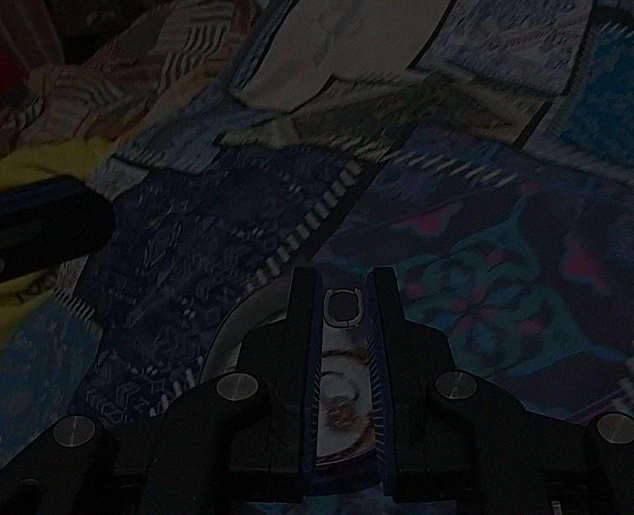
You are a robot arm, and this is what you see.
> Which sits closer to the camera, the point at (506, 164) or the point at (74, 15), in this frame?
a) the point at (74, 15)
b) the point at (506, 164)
b) the point at (506, 164)
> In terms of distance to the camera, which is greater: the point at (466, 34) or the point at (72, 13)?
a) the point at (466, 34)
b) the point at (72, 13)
b) the point at (72, 13)
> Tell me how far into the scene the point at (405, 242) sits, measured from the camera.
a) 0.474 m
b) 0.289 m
b) 0.289 m
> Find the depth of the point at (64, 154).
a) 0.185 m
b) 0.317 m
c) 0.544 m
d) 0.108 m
c) 0.544 m
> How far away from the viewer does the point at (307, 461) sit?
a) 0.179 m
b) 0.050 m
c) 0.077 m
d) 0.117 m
c) 0.077 m
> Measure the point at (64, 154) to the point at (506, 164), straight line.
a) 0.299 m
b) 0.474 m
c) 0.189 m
b) 0.474 m
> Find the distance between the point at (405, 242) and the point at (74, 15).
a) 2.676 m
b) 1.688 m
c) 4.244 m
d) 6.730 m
b) 1.688 m
